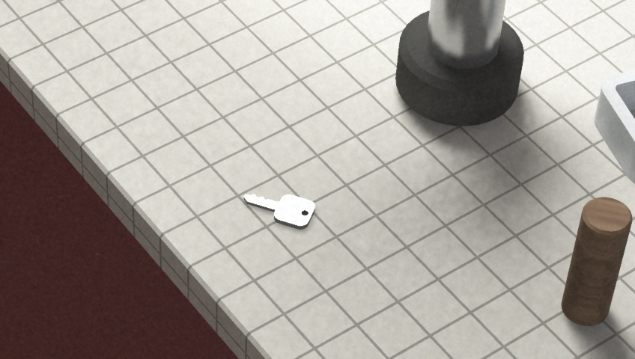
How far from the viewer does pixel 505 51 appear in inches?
42.05

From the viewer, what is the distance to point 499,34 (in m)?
1.054

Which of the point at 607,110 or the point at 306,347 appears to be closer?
the point at 306,347

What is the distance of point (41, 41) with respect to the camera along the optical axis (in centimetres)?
110.7

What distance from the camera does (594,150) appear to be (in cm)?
106.6

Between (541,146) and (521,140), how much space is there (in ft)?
0.040

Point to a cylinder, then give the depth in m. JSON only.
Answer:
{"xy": [596, 260], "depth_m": 0.939}

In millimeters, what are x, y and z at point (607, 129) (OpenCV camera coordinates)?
(166, -28, 1064)

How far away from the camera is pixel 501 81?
105.5 cm

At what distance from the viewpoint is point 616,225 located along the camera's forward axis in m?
0.927

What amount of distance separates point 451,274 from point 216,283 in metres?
0.127

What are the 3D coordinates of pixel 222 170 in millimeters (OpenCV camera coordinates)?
(-53, -5, 1043)

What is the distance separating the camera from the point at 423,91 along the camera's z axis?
1.060m

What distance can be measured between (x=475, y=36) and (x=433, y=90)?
0.040 metres

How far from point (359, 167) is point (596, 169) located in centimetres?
13.5

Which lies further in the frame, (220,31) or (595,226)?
(220,31)

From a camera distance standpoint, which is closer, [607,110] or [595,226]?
[595,226]

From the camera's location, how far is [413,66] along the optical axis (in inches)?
41.68
